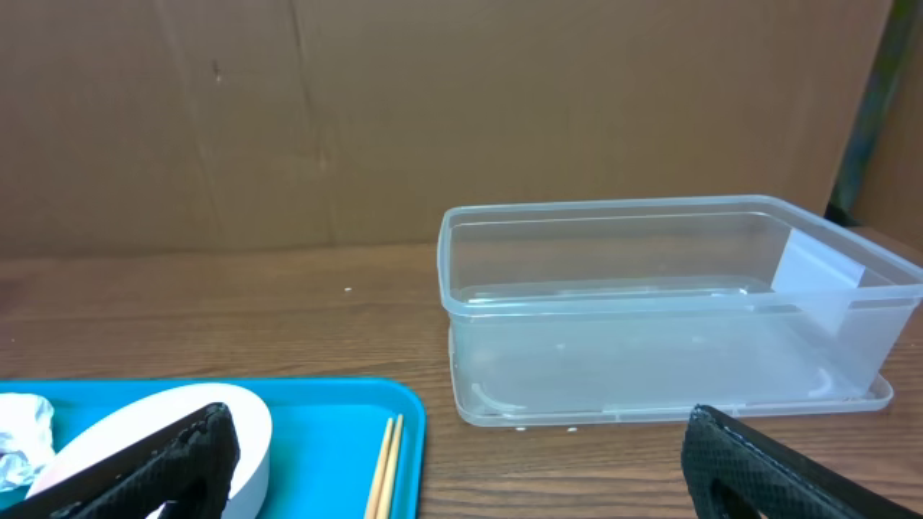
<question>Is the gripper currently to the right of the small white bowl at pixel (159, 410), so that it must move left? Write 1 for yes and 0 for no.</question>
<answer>1</answer>
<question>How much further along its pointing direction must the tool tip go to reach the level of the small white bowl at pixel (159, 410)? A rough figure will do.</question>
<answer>6 in or so.</answer>
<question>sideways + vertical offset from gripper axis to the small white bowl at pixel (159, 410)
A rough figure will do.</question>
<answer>It's 8 in to the left and 6 in down in the gripper's frame.</answer>
